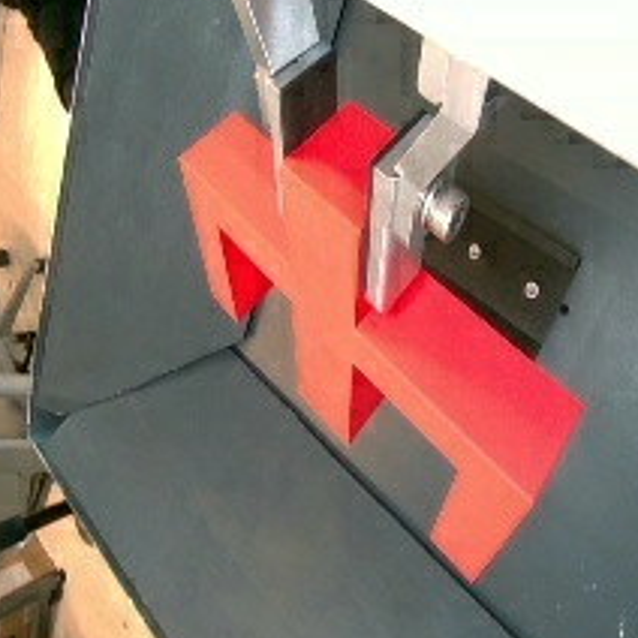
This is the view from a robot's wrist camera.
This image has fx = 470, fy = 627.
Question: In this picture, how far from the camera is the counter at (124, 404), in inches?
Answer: 21 inches

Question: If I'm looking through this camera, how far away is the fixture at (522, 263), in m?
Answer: 0.37 meters

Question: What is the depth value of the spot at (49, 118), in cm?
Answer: 221 centimeters

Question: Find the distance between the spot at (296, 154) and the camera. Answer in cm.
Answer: 14 centimeters

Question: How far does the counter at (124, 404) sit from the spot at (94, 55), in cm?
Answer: 28 centimeters

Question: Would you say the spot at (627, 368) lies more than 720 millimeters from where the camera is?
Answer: no

